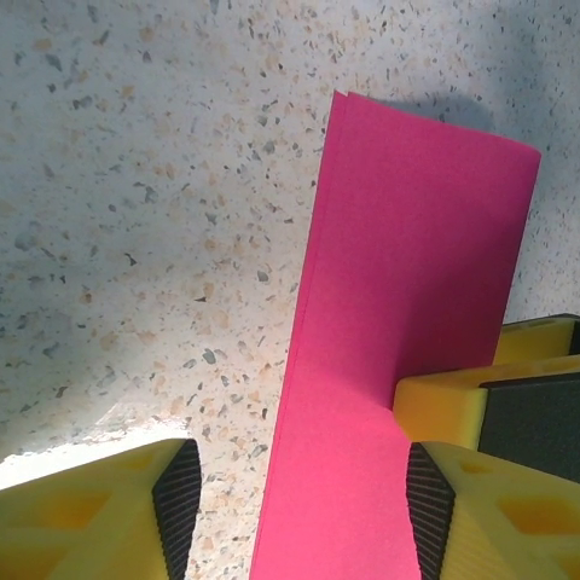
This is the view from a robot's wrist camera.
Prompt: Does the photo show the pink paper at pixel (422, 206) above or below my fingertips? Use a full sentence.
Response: The pink paper at pixel (422, 206) appears above the fingertips in the photo.

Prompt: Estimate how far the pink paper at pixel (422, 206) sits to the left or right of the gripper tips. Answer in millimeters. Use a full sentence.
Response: For the fingers to line up with the pink paper at pixel (422, 206), the hand should shift 40 mm right.

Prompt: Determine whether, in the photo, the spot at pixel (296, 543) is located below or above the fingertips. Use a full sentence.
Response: The spot at pixel (296, 543) appears below the fingertips in the photo.

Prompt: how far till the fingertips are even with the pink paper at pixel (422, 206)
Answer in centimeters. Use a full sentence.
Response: Along the tool axis, the pink paper at pixel (422, 206) sits beyond the tool tip by 9.0 cm.

